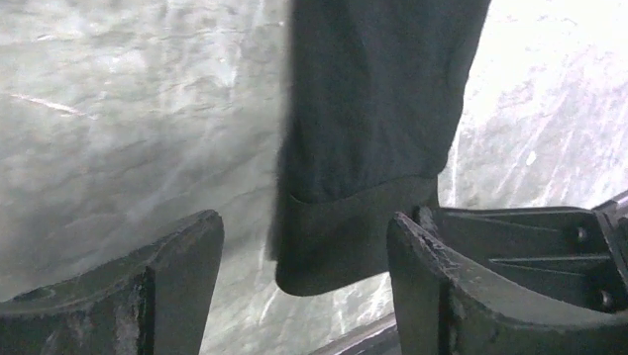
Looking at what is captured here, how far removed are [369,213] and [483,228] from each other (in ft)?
0.171

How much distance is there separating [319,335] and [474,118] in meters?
0.141

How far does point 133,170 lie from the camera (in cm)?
13.0

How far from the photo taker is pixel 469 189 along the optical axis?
253mm

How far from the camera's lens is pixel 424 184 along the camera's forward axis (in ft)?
0.656

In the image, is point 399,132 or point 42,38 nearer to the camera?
point 42,38

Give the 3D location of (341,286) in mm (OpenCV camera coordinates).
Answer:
(12, 49, 195)

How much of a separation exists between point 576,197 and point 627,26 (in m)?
0.143

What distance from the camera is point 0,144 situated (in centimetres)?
10.7

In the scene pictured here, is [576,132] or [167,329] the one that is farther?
[576,132]

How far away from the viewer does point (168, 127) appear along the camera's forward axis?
132 mm

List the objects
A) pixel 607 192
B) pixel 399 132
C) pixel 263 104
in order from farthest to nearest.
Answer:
1. pixel 607 192
2. pixel 399 132
3. pixel 263 104

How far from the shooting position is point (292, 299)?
7.50 inches

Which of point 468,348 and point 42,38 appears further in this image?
point 42,38

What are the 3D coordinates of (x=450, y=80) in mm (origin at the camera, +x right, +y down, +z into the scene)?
(63, -45, 195)

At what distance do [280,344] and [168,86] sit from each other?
12.6cm

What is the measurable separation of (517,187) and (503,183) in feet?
0.072

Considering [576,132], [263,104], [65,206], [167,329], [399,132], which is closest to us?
[167,329]

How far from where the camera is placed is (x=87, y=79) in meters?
0.115

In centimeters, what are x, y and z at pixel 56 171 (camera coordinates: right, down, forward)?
(-7.1, -0.2, 11.7)

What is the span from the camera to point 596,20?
28.8 cm

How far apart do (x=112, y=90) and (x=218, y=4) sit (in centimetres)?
4.1

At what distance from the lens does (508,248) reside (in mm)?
185
